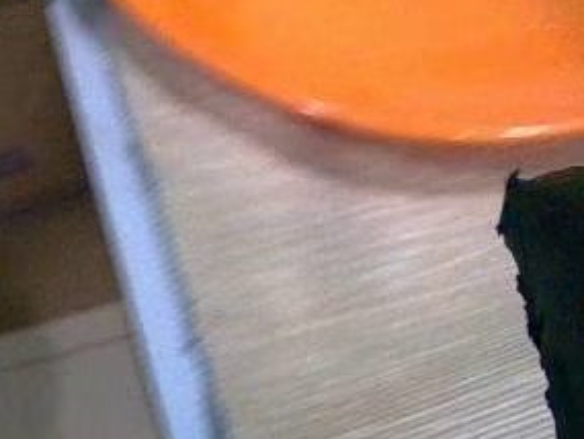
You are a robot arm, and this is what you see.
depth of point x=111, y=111 9.7 inches
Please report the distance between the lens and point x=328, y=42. 9.7 inches
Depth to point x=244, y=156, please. 9.3 inches
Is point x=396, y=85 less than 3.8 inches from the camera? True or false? false
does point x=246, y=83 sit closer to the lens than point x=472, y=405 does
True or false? false
